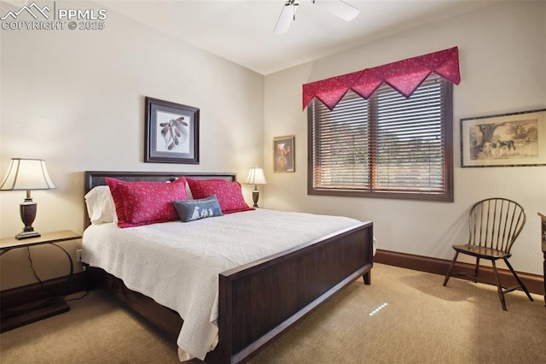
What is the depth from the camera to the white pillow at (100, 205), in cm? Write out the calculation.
Edge pixels: (96, 186), (104, 223)
Physical size parallel to the image plane ≈ 34.2 cm
Size in the image = √((104 - 96)² + (223 - 186)²) = 38 px
Focal length ≈ 280 px
Depth = focal length × physical size / size in the image = 280 × 34.2 / 38 = 252.0 cm
